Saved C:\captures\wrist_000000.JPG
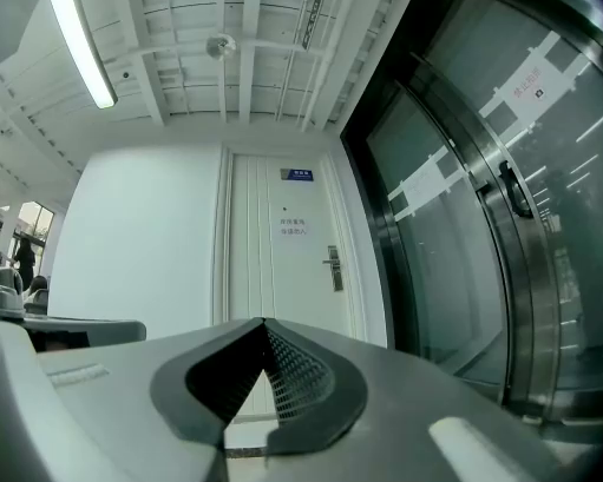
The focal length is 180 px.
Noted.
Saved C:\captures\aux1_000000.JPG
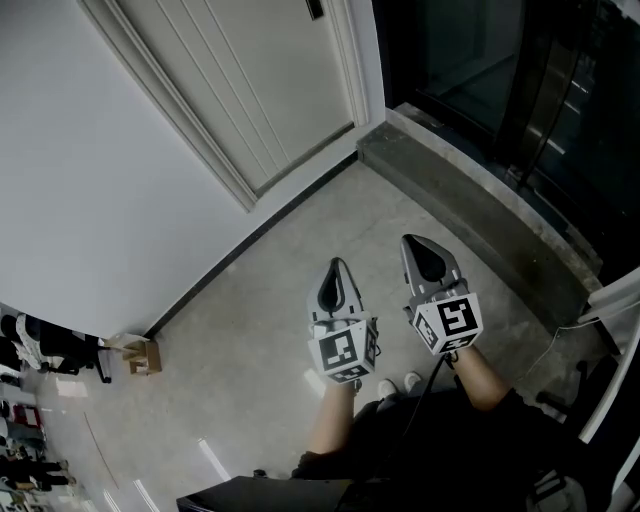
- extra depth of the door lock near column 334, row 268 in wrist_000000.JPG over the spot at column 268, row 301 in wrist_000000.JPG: 0.2 m.
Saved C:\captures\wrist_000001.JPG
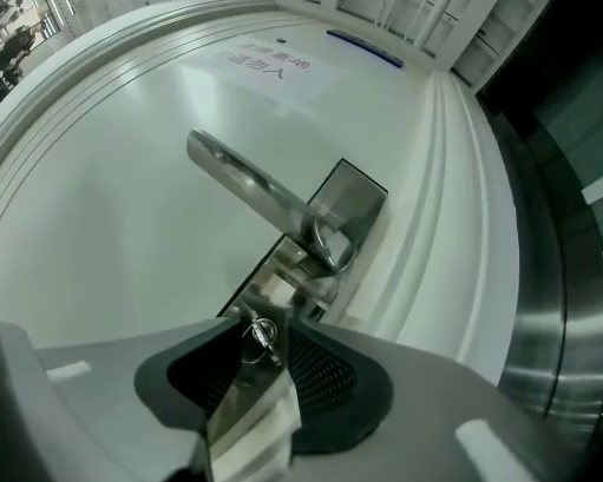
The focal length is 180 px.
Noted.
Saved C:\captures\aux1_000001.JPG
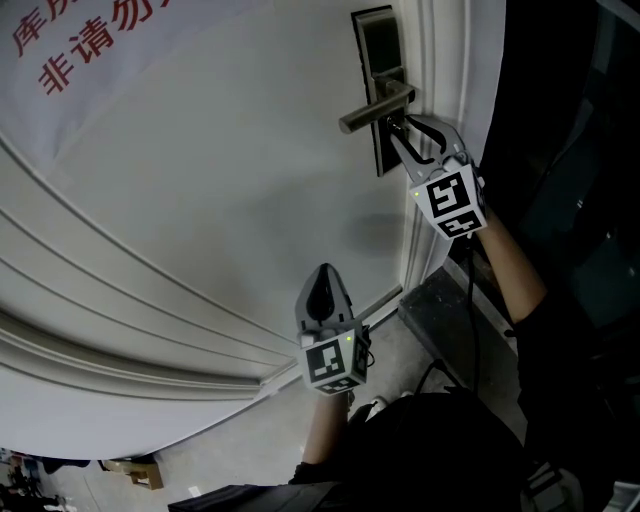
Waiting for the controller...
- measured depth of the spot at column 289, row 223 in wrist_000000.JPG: 1.4 m.
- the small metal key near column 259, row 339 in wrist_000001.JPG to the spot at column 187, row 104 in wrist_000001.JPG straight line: 0.3 m.
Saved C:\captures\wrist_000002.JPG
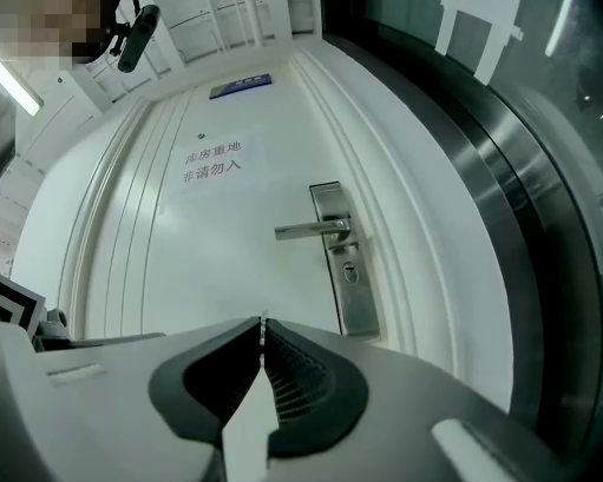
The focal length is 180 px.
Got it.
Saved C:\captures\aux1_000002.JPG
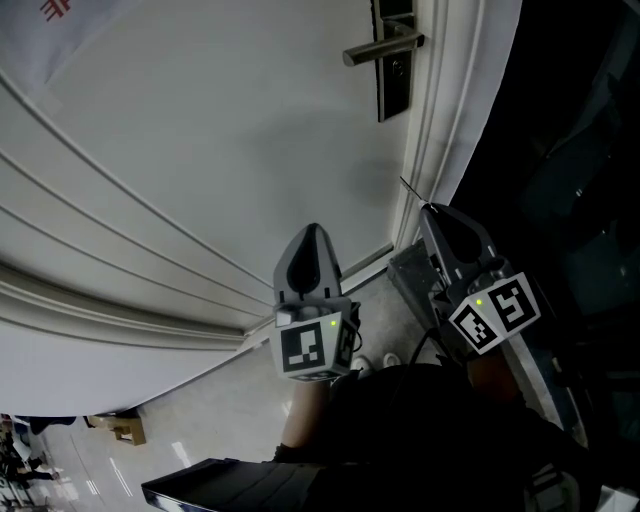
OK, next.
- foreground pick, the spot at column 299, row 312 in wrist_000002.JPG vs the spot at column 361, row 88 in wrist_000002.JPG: The spot at column 299, row 312 in wrist_000002.JPG.
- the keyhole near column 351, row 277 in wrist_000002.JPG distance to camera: 0.3 m.
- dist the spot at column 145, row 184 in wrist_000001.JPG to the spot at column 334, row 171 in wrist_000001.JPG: 0.2 m.
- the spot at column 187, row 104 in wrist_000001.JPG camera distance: 0.2 m.
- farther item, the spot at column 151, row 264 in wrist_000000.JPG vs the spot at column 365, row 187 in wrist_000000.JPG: The spot at column 365, row 187 in wrist_000000.JPG.
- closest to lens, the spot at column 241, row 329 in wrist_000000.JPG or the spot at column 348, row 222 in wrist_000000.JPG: The spot at column 241, row 329 in wrist_000000.JPG.
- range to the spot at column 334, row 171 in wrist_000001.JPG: 0.2 m.
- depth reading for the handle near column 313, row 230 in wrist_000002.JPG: 0.3 m.
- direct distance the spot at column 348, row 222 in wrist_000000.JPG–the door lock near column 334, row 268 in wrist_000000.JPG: 0.4 m.
